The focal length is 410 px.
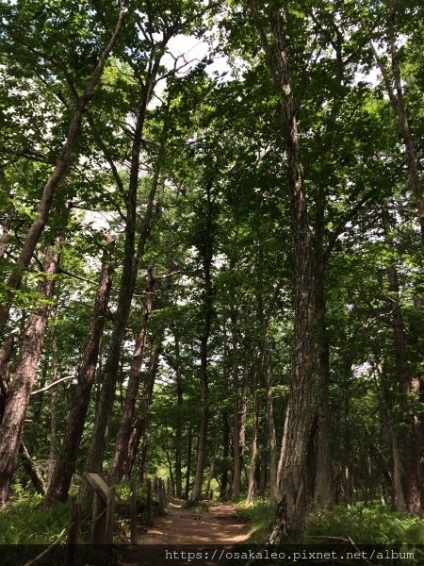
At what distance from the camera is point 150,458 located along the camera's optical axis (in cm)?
3531

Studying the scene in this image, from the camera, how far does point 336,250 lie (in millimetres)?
13297

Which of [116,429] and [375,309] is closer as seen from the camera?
[375,309]

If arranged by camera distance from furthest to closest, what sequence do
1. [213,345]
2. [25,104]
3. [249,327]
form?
1. [213,345]
2. [249,327]
3. [25,104]

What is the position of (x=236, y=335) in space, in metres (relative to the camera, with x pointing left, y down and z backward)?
(-1.36, 2.95, -23.02)

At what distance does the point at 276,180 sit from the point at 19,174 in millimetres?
7055

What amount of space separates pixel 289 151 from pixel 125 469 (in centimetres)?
1633

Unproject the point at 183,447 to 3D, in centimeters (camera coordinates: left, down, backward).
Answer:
(273, 1560, -3872)

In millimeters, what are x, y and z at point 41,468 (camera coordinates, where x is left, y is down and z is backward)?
(7366, 8019, -17672)

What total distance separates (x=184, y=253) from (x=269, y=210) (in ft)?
36.8

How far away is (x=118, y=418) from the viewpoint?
86.0ft

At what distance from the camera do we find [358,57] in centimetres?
968

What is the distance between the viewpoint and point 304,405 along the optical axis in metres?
7.40

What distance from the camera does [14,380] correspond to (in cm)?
1120

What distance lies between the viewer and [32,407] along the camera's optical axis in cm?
2880

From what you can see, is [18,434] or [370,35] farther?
[18,434]

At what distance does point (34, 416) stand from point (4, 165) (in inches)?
964

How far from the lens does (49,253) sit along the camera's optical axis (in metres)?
12.2

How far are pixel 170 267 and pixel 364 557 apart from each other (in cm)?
1778

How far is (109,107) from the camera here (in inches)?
392

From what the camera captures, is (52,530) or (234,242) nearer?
(52,530)

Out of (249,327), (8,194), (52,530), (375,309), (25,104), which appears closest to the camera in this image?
(52,530)

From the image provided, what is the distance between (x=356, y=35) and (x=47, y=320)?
1112 cm
